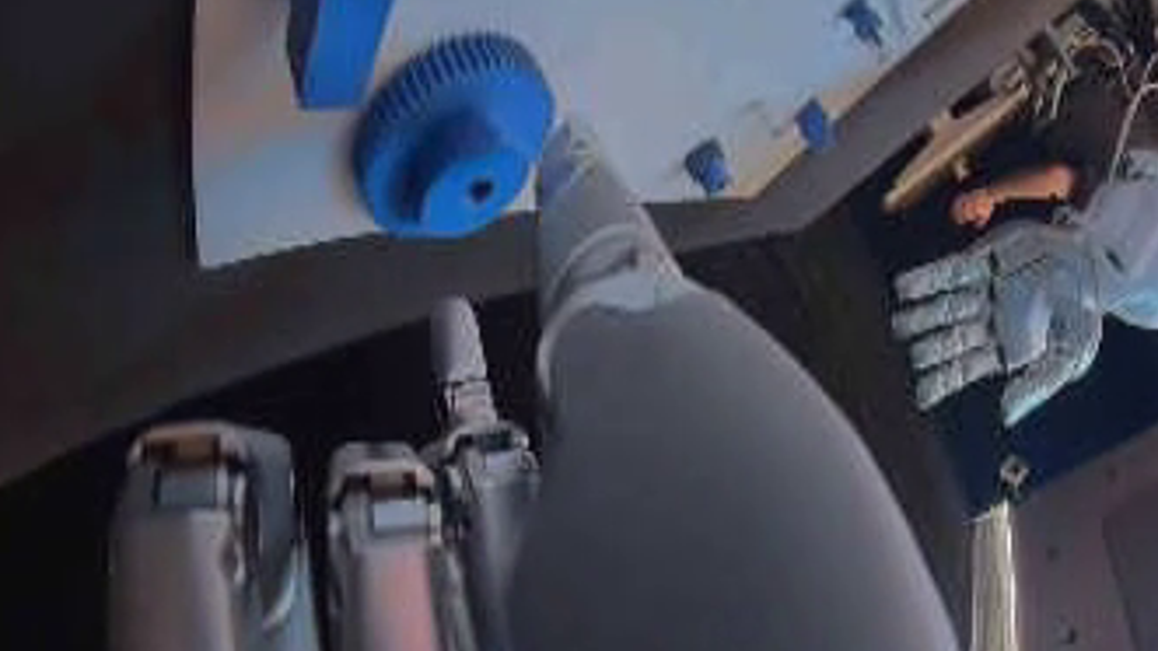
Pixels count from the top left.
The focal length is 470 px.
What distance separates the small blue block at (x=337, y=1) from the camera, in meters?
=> 0.054 m
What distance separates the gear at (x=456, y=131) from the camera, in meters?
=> 0.112 m
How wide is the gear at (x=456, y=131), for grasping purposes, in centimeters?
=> 5.7 cm
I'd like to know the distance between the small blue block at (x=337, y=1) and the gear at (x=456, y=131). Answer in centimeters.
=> 5.9 cm
